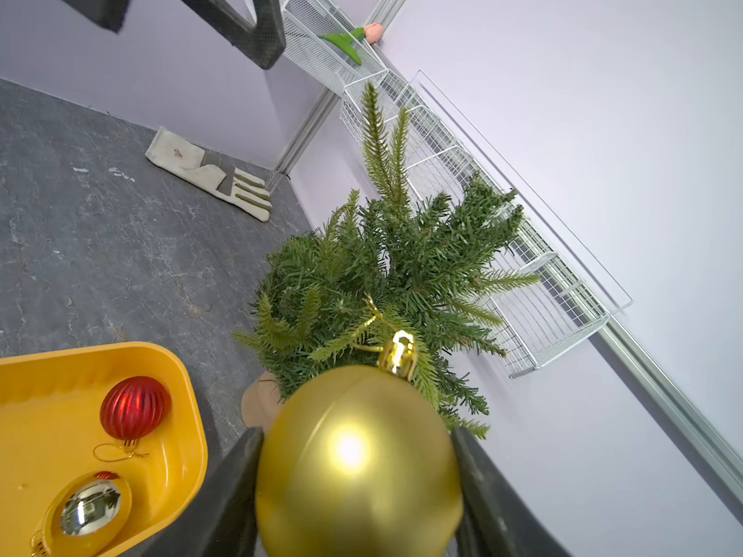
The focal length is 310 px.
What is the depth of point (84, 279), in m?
0.394
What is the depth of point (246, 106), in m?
0.754
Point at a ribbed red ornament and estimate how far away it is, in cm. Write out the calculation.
Location: (136, 403)
Endpoints: (113, 387), (154, 428)
Apparent size = sqrt((154 - 113)^2 + (428 - 387)^2) = 58 px
True size: about 5.6 cm
Depth = focal length * true size / apparent size = 310 * 5.6 / 58 = 29.9 cm
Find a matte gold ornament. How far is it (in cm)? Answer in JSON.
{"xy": [359, 478], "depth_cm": 6.6}
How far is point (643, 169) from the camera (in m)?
0.427
